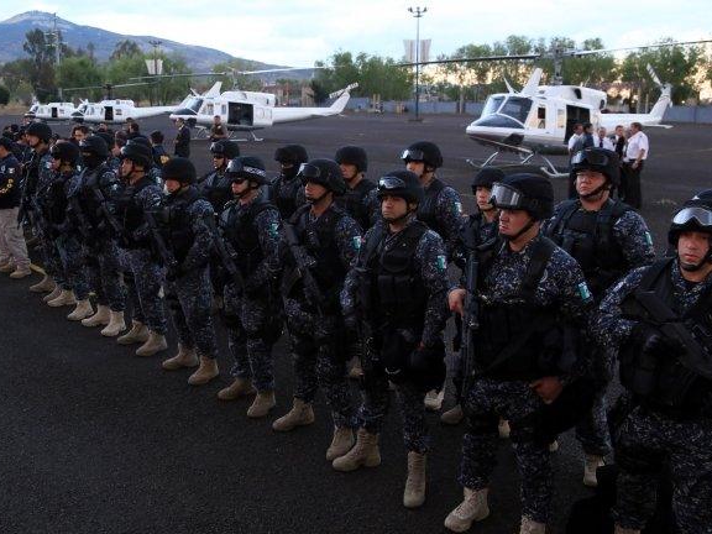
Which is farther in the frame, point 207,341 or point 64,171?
point 64,171

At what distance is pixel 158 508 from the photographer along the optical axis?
14.6 ft

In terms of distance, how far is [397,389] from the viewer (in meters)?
4.47

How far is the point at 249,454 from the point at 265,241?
1.72m

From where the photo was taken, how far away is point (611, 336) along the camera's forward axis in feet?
11.4

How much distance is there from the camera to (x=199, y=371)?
652 centimetres

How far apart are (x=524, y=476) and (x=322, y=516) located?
138 centimetres

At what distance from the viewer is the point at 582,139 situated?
16.5m

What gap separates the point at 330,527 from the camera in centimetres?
428

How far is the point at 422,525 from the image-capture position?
170 inches

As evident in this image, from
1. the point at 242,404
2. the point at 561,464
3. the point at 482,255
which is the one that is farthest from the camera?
the point at 242,404

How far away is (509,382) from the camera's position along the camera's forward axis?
12.4ft

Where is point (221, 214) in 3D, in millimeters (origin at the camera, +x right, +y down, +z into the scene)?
(-1228, -481, 5996)

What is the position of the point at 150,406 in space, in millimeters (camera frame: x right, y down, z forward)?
(-1901, 1285, 6019)

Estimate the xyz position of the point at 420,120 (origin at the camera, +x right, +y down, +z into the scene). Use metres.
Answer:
(6.43, -14.58, 66.13)

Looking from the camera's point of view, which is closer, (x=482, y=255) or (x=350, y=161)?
(x=482, y=255)

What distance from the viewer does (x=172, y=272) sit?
6.12m

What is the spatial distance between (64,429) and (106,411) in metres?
0.43

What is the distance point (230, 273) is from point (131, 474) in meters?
1.81

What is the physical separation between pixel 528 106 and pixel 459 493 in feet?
61.2

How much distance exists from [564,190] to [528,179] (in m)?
16.4

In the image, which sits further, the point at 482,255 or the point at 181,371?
the point at 181,371

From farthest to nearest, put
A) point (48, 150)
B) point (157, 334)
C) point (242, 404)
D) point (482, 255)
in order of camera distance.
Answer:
point (48, 150)
point (157, 334)
point (242, 404)
point (482, 255)
